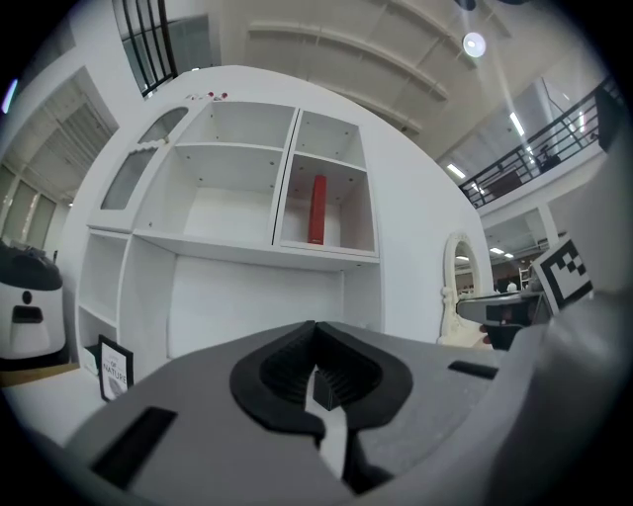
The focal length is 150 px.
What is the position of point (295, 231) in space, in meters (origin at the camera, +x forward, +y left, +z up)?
(0.612, 0.089, 0.080)

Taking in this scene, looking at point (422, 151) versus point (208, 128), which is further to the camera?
point (422, 151)

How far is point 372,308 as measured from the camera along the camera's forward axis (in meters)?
0.394

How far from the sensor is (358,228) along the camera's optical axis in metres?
0.501

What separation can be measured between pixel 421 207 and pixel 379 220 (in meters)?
0.749

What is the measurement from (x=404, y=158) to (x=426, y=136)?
4836 mm

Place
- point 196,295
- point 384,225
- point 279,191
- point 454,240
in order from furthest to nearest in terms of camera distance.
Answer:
point 454,240 → point 384,225 → point 196,295 → point 279,191

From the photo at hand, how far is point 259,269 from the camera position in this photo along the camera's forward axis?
54.3 centimetres

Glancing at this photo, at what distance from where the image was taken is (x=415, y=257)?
29.60 inches

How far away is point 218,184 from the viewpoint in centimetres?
54.3

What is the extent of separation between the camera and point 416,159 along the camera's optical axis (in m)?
1.096

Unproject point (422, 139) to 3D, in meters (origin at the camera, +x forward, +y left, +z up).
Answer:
(3.659, -3.536, 3.716)

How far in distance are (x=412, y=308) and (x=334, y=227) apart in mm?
577

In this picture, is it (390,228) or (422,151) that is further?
(422,151)

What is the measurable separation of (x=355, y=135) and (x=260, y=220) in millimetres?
582

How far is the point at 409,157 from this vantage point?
3.486 ft

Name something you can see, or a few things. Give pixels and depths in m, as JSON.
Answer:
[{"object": "red book", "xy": [317, 208], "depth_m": 0.429}]

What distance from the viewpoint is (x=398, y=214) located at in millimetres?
795
